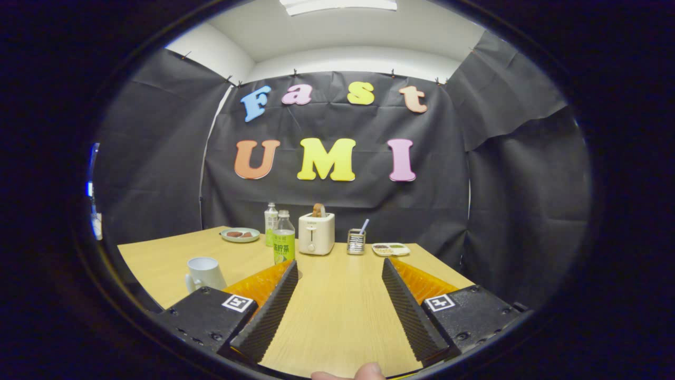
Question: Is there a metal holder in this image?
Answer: yes

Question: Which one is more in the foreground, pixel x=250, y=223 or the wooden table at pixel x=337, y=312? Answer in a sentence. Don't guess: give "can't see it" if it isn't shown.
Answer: Looking at pixel x=250, y=223 and the wooden table at pixel x=337, y=312, the camera sits closer to the wooden table at pixel x=337, y=312.

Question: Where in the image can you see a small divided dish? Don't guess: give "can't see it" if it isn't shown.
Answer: x=391, y=249

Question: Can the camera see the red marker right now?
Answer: no

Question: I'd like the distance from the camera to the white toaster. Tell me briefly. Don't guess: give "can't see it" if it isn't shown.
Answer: The depth at the white toaster is 60.7 cm.

